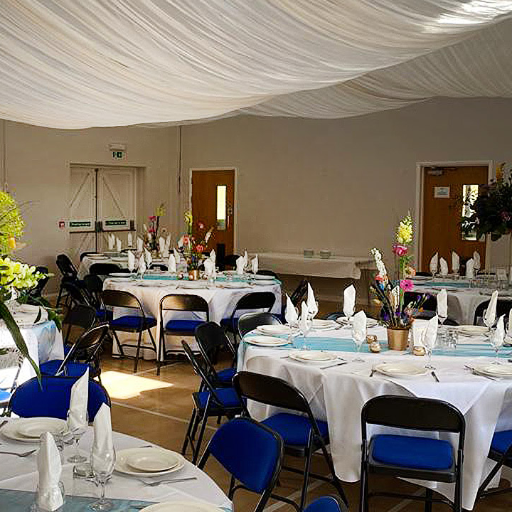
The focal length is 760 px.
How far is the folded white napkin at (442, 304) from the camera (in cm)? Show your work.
Opposite edges: (442, 288), (442, 320)
Real span: about 22.6 cm
Span in pixels = 320 - 288 = 32 px
Distance from the camera = focal length * real span / span in pixels = 760 * 22.6 / 32 = 536.8 cm
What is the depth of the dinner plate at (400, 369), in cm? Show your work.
Opposite edges: (372, 369), (427, 369)
Real span: about 31.7 cm
Span in pixels = 427 - 372 = 55 px
Distance from the camera = focal length * real span / span in pixels = 760 * 31.7 / 55 = 438.0 cm
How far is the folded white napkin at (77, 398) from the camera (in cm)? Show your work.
Opposite edges: (84, 373), (83, 431)
Real span: about 22.6 cm
Span in pixels = sqrt((84 - 83)^2 + (431 - 373)^2) = 58 px
Distance from the camera = focal length * real span / span in pixels = 760 * 22.6 / 58 = 296.1 cm
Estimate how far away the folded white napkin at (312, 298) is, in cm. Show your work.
Opposite edges: (308, 282), (313, 318)
Real span: about 26.6 cm
Span in pixels = sqrt((313 - 308)^2 + (318 - 282)^2) = 36 px
Distance from the camera = focal length * real span / span in pixels = 760 * 26.6 / 36 = 561.6 cm
